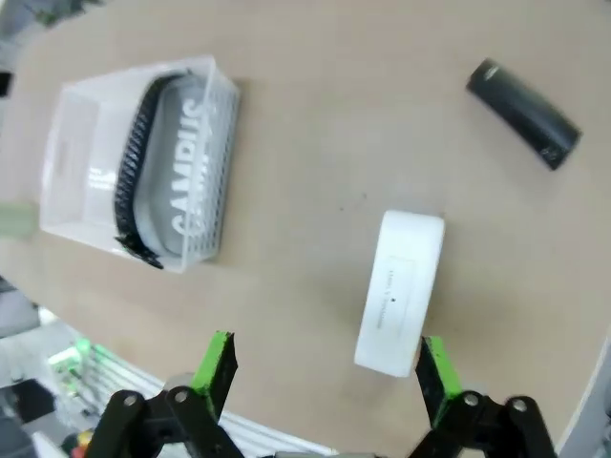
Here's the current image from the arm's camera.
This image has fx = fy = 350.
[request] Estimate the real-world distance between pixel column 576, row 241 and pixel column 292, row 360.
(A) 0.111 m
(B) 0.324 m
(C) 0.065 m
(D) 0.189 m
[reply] (B)
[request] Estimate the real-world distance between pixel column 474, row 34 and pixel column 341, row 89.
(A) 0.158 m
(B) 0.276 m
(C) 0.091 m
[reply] (A)
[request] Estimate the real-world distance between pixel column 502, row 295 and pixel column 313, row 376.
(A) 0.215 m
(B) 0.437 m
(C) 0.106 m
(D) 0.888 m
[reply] (A)
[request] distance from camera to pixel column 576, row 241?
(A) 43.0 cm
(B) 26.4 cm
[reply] (B)
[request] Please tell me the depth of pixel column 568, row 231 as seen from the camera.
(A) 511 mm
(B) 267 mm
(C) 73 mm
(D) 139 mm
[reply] (B)
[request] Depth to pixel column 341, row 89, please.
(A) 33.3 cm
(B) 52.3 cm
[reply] (A)
